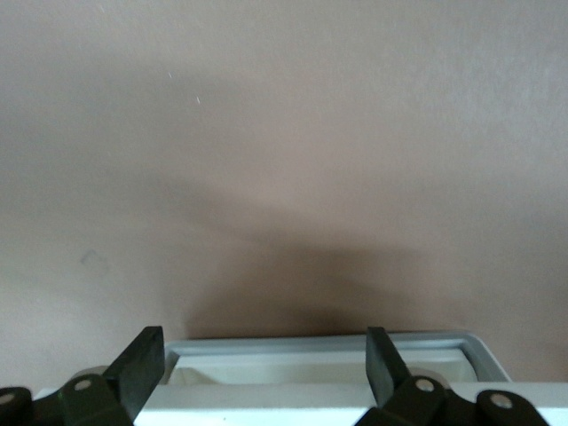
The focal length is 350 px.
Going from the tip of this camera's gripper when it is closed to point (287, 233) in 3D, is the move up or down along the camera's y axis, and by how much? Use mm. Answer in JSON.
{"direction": "up", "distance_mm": 48}

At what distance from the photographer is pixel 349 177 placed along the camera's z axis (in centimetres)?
26.0

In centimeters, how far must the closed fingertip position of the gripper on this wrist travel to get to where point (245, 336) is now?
17.0

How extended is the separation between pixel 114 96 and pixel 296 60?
0.14m

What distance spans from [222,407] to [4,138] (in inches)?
10.58

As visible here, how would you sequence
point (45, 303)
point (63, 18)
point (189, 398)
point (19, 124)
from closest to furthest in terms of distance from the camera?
point (189, 398) → point (63, 18) → point (19, 124) → point (45, 303)

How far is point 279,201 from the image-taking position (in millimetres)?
271

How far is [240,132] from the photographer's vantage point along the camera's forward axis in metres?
0.25

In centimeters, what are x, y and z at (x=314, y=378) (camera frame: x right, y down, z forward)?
(2.4, 14.2, 30.0)

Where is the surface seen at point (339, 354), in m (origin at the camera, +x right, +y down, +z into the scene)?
(0.045, 0.119, 0.296)

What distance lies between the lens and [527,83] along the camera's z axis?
0.746ft

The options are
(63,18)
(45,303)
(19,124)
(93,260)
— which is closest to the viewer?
(63,18)

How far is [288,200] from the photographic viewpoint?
10.63 inches

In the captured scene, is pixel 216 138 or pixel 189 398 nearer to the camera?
pixel 189 398

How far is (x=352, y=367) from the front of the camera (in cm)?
29.3

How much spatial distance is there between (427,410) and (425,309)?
0.729ft

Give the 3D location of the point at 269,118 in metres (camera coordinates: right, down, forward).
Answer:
(-0.013, -0.071, 0.248)

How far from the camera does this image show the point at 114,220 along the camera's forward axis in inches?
11.36

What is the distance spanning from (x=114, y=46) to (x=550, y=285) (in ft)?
1.26

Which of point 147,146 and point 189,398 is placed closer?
point 189,398

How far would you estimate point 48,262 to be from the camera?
309 millimetres

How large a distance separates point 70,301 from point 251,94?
0.847ft

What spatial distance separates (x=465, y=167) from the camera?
9.86 inches

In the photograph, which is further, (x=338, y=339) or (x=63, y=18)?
(x=338, y=339)

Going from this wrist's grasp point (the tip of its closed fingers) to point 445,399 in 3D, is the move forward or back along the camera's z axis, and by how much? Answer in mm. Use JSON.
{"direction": "back", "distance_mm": 64}

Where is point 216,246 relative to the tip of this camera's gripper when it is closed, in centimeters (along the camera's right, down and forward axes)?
(-4.8, -3.7, 12.6)

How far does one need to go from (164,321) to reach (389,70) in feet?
0.94
